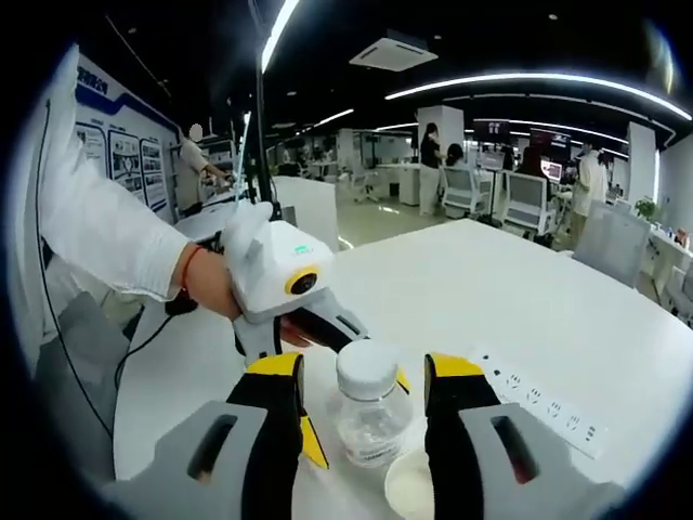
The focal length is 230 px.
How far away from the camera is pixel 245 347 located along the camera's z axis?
0.145 metres

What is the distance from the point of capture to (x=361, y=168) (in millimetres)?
5045

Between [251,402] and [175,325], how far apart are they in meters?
0.467

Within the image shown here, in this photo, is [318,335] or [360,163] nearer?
[318,335]

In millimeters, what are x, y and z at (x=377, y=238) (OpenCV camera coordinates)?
(221, -163, 2784)

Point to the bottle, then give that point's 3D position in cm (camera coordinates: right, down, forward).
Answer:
(369, 410), at (0.6, 8.9, 10.8)

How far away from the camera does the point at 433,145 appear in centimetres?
296.2

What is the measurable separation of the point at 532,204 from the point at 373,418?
243.2 cm

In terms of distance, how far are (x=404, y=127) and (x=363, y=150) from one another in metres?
1.208

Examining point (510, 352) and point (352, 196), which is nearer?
point (510, 352)

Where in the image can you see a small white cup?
(412, 485)

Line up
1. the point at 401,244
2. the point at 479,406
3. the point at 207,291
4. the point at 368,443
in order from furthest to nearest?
the point at 401,244 > the point at 207,291 > the point at 368,443 > the point at 479,406

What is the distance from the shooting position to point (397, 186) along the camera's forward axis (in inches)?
186.72

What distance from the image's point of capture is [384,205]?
4324 millimetres

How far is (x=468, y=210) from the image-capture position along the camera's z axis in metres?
2.576

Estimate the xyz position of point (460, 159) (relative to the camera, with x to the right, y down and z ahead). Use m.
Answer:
(1.214, -1.107, 2.401)

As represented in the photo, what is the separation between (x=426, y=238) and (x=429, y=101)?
556.1cm

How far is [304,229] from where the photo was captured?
6.680ft

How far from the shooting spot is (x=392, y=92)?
13.766 ft
